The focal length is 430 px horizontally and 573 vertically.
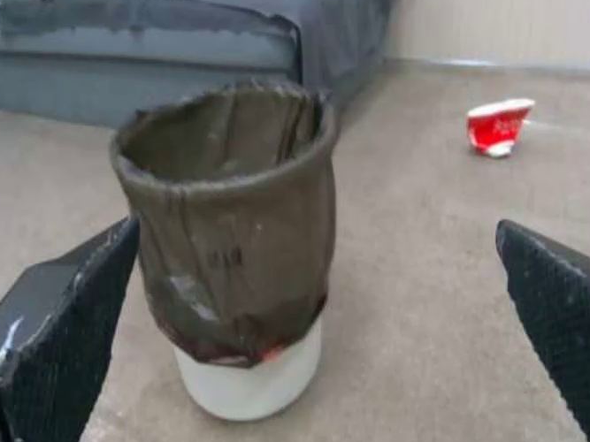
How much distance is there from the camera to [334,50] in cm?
107.8

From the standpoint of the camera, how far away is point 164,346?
2.082 ft

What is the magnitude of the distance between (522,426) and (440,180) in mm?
513

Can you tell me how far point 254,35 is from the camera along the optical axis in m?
0.97

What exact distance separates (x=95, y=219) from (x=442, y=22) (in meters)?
1.22

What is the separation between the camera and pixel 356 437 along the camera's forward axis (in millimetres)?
501

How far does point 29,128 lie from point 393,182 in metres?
1.23

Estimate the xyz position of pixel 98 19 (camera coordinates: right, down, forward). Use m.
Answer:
(-0.538, -0.414, 1.179)

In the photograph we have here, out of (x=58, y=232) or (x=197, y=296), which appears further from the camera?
(x=58, y=232)

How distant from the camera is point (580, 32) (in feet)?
4.54

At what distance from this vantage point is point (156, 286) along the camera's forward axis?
1.508 ft

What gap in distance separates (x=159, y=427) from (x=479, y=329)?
17.25 inches

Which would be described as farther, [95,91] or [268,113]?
[95,91]

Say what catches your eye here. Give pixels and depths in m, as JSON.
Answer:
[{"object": "trash can", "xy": [233, 246], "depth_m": 0.417}]

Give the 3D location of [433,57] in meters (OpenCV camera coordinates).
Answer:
(0.490, -0.432, 1.582)

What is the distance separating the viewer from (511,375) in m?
0.55

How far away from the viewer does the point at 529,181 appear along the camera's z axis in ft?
3.03

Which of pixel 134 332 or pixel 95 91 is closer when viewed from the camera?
pixel 134 332
